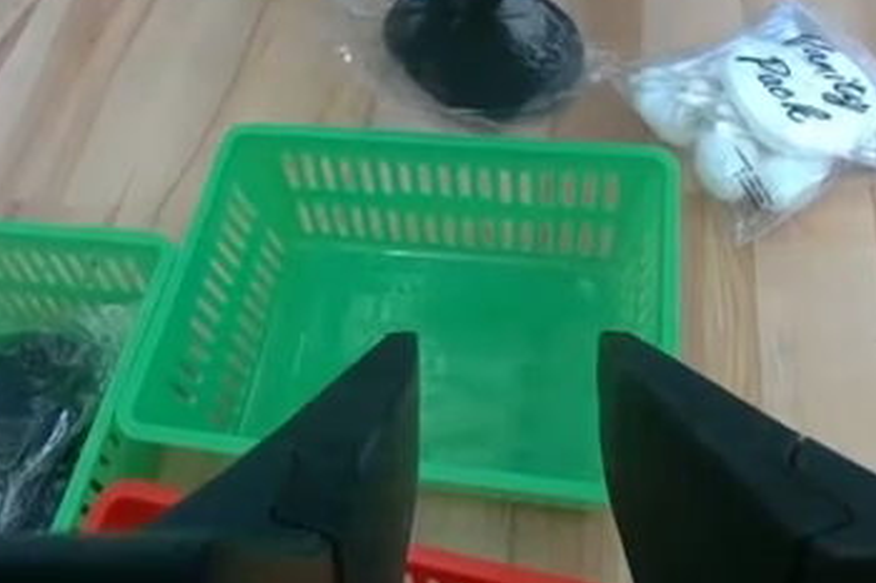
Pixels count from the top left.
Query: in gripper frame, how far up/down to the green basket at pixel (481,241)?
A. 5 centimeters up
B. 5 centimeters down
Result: B. 5 centimeters down
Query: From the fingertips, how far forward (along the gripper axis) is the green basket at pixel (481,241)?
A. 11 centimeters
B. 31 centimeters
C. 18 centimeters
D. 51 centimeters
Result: C. 18 centimeters
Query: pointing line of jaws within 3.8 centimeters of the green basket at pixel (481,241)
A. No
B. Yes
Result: A. No
